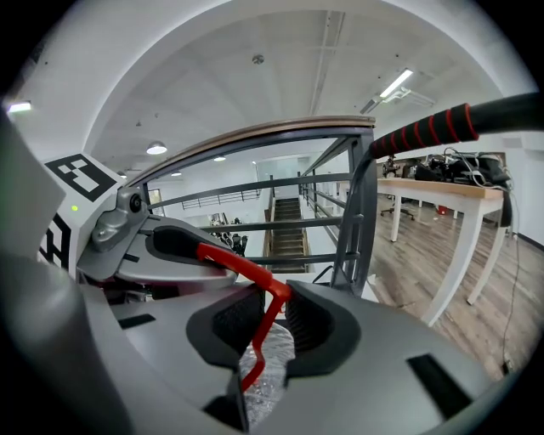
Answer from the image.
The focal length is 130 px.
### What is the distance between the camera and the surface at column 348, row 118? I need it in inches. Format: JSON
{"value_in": 14.8}

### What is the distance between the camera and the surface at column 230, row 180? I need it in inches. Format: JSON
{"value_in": 269.7}

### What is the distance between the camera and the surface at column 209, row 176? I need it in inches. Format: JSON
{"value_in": 269.7}

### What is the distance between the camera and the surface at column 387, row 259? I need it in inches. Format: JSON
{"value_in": 40.4}

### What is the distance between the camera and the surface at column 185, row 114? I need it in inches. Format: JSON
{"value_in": 122.3}

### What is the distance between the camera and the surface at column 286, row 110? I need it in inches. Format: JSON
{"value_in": 163.6}

